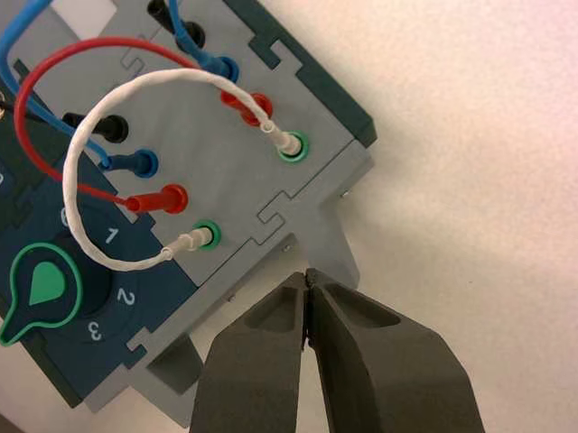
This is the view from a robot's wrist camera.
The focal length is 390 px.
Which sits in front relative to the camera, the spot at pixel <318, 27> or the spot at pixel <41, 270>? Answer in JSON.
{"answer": "spot at pixel <41, 270>"}
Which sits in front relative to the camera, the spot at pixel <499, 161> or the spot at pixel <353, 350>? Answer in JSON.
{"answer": "spot at pixel <353, 350>"}
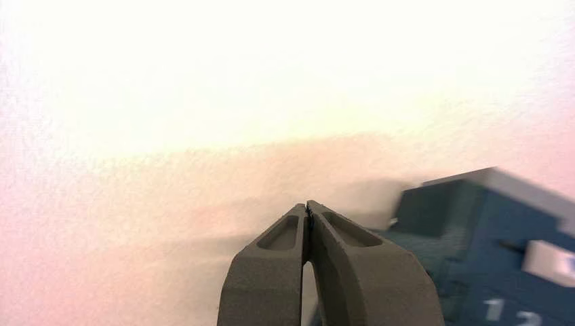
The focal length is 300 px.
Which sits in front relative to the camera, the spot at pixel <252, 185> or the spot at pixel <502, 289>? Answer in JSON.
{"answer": "spot at pixel <502, 289>"}
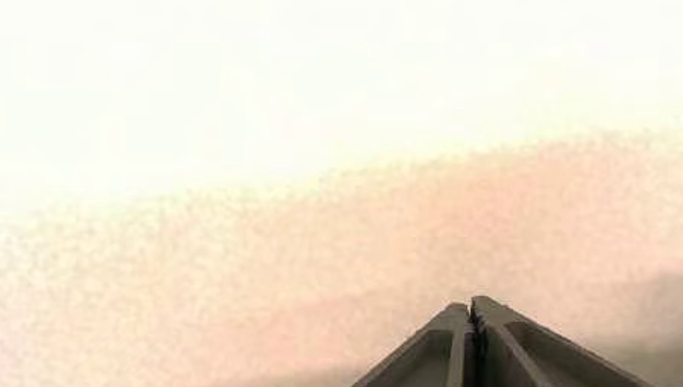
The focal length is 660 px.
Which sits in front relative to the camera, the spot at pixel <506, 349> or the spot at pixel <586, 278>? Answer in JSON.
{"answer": "spot at pixel <506, 349>"}
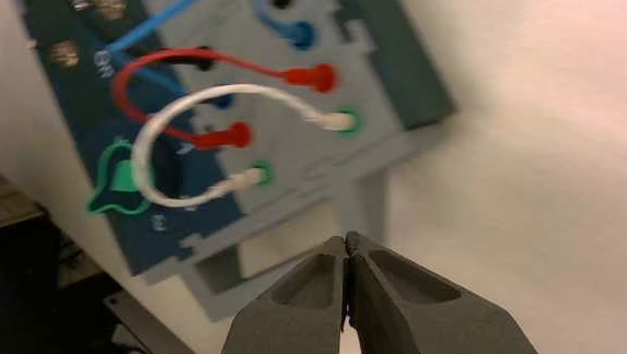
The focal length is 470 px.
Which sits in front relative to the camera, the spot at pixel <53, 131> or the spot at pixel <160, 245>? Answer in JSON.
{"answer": "spot at pixel <160, 245>"}
